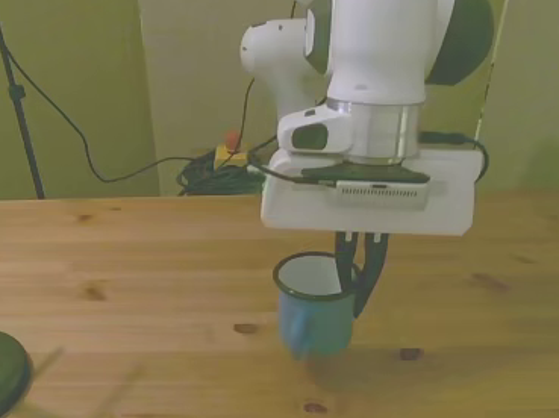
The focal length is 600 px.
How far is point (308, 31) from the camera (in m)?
0.565
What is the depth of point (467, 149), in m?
0.544
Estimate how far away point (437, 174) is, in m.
0.541
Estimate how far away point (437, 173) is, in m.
0.540
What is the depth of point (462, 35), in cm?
55.4
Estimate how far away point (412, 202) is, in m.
0.552
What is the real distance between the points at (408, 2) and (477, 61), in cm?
14.7
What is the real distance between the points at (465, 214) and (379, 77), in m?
0.157
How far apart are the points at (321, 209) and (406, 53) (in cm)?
15.6
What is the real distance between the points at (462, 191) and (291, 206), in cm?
15.6
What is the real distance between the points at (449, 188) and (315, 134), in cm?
13.6
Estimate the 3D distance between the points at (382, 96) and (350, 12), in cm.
7.2
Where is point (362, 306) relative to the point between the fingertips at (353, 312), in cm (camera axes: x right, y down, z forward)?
0.6, -0.8, -1.6
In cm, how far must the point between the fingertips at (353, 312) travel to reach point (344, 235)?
9.3
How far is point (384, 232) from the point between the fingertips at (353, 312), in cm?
9.7
